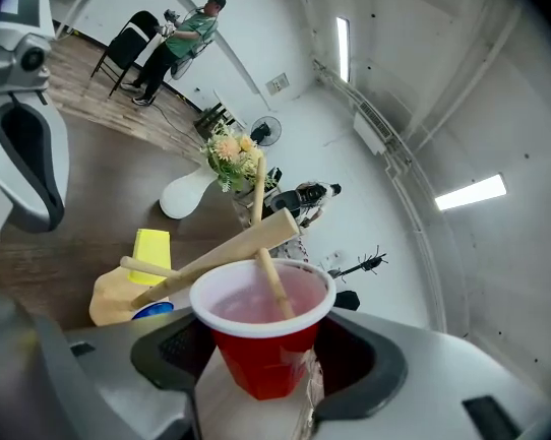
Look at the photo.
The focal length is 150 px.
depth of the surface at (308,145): 3.41m.
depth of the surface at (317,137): 3.35m.
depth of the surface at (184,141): 2.03m.
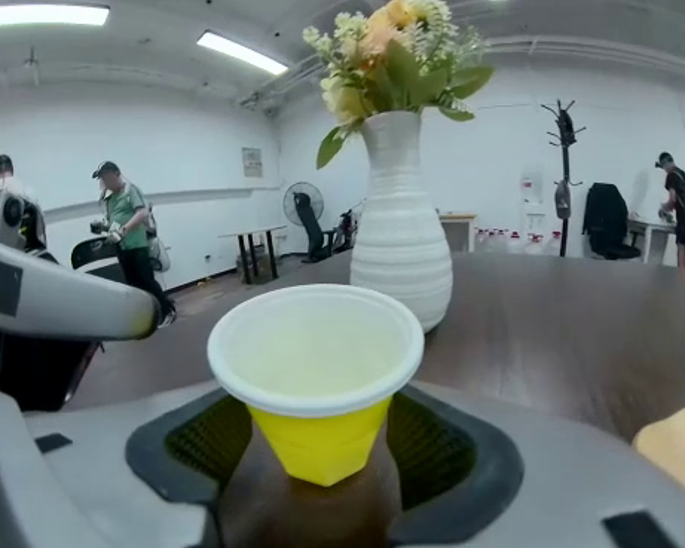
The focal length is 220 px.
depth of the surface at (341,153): 3.35m.
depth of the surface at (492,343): 0.18m.
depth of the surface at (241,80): 2.57m.
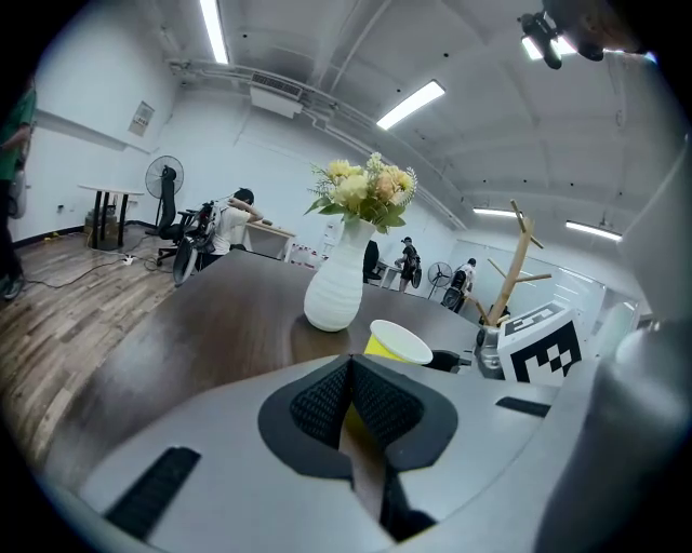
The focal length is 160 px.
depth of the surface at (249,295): 0.29m.
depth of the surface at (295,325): 0.26m.
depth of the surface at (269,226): 2.25m.
